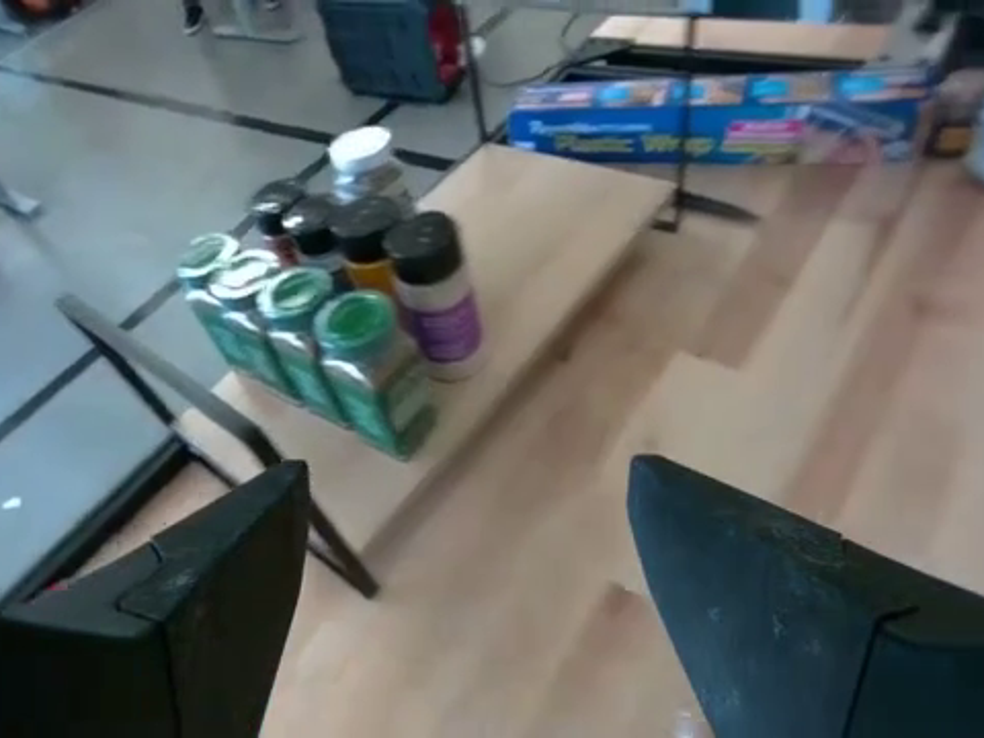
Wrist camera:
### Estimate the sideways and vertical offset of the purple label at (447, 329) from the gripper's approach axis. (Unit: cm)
The alignment correction needed for the purple label at (447, 329) in the gripper frame is 1.9 cm to the right and 6.2 cm down.

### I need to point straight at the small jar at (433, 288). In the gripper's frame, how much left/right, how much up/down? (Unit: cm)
To line the gripper up with the small jar at (433, 288) in its own frame, it should move 0.9 cm to the right and 3.2 cm down.

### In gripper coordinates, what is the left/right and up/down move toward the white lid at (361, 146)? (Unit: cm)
The alignment correction needed for the white lid at (361, 146) in the gripper's own frame is 4.0 cm to the left and 4.6 cm up.

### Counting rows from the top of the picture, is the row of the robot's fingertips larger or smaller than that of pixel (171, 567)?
The row number is smaller for the robot's fingertips.

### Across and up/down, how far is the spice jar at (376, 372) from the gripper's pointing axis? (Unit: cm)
To center the spice jar at (376, 372) on the tool axis, the gripper moves 2.4 cm to the left and 6.9 cm down.

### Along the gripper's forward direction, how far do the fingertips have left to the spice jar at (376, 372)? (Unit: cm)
It's 24.9 cm.

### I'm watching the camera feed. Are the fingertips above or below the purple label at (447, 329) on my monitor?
In the picture, the fingertips are below the purple label at (447, 329).

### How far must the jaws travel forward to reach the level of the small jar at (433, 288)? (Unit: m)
Approximately 0.296 m.

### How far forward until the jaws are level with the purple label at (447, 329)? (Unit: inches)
About 12.2 in along the axis.

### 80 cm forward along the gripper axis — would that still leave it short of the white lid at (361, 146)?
nope

